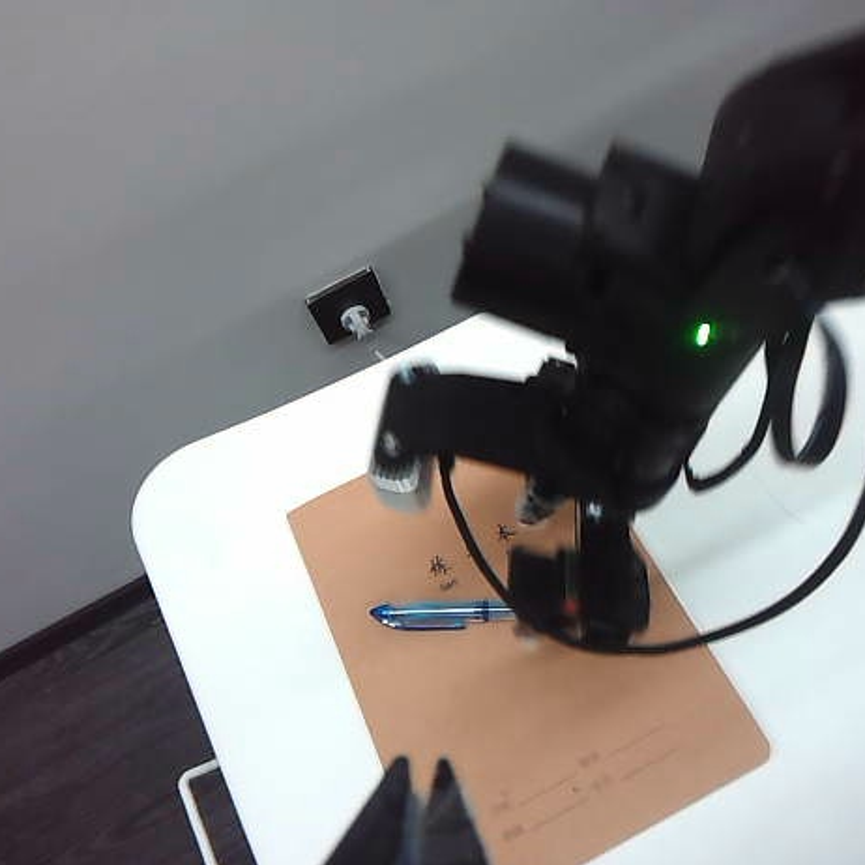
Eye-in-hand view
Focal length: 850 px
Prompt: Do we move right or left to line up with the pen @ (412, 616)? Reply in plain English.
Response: With the gripper as reference, the pen @ (412, 616) sits to the left.

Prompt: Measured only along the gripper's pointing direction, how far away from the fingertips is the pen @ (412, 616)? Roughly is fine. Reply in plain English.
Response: Measured along the approach axis, the fingertips are short of the pen @ (412, 616) by 304 millimetres.

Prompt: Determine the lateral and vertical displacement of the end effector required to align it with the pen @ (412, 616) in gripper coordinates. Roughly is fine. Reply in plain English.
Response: To line the gripper up with the pen @ (412, 616) in its own frame, it should move 43 millimetres left and 231 millimetres down.

